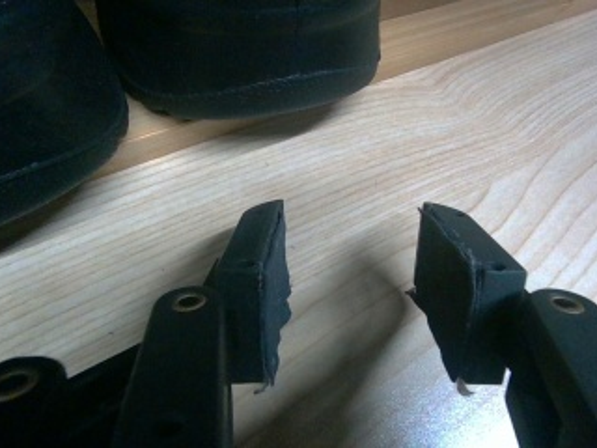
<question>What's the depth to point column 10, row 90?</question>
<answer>7.5 centimetres.</answer>
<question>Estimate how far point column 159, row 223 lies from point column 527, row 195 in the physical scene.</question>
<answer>12.0 centimetres.</answer>
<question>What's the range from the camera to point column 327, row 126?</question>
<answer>14.0 centimetres.</answer>
